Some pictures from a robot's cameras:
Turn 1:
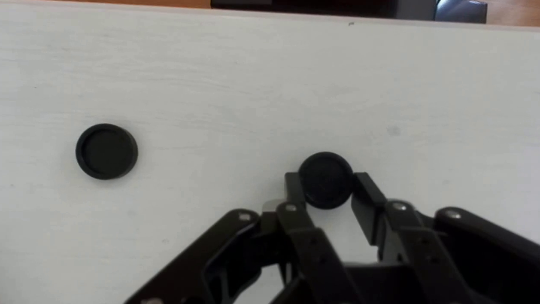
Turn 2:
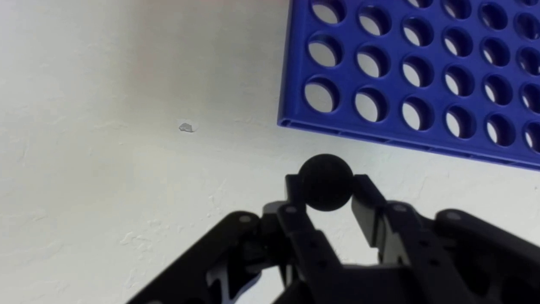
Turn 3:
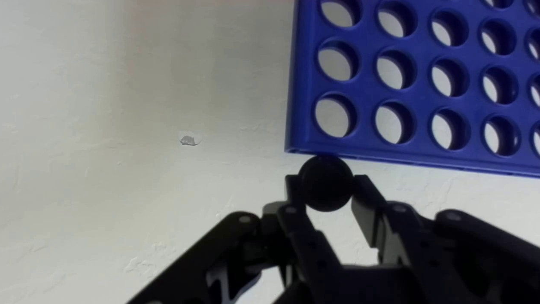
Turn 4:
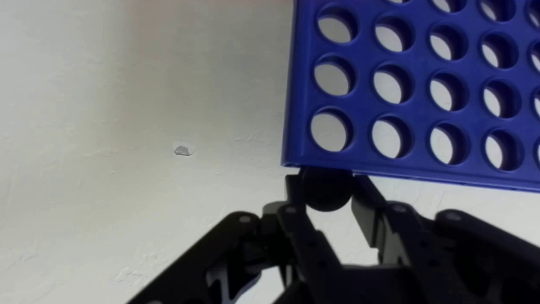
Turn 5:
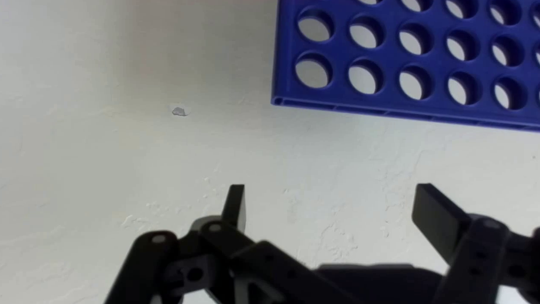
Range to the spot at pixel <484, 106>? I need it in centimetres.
Around 21.4 cm
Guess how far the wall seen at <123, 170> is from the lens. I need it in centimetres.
Around 27.7 cm
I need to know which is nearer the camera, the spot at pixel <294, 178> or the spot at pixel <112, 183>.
The spot at pixel <112, 183>
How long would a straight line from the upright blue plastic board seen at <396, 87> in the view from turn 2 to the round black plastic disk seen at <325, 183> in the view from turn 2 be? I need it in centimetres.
Around 8.8 cm
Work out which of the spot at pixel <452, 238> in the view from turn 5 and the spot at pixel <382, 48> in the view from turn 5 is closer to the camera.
The spot at pixel <452, 238> in the view from turn 5
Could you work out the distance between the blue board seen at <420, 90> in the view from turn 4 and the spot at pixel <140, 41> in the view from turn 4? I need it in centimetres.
Around 22.3 cm
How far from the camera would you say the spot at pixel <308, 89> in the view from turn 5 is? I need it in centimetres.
Around 19.1 cm
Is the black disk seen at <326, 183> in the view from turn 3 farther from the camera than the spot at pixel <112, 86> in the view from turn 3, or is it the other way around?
The spot at pixel <112, 86> in the view from turn 3
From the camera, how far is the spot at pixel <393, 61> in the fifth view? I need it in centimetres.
Around 20.6 cm
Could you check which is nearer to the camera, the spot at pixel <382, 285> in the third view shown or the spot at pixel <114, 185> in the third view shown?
The spot at pixel <382, 285> in the third view shown
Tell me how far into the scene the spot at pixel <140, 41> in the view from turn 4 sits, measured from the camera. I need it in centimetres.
Around 26.9 cm
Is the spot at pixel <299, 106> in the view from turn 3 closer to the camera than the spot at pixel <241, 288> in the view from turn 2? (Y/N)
N
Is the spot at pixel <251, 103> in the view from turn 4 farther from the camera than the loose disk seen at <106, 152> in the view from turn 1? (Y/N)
Y
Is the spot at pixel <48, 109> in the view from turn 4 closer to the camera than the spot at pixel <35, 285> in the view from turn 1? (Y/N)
N
